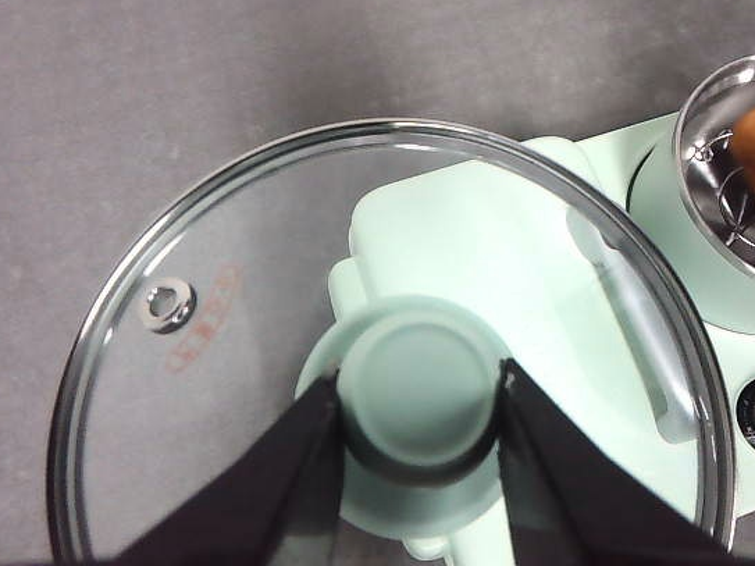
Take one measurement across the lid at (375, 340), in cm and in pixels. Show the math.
Actual span ≈ 15.5 cm
Edge pixels: (71, 358), (700, 322)
Span in the image = sqrt((700 - 71)^2 + (358 - 322)^2) = 630 px
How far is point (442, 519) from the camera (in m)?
0.110
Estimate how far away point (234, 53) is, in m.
0.545
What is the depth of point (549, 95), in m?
0.535
